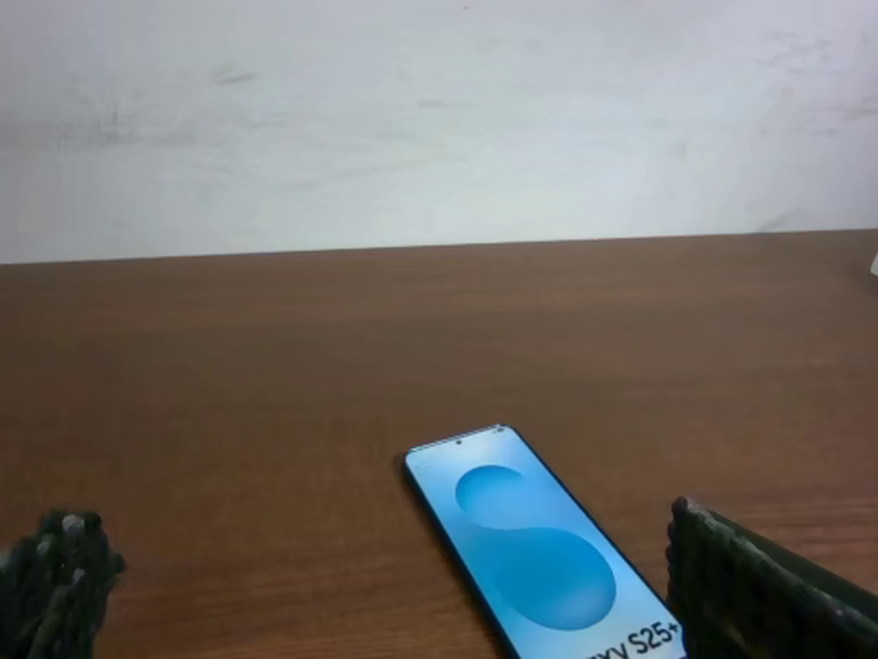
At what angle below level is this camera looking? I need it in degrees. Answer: 30
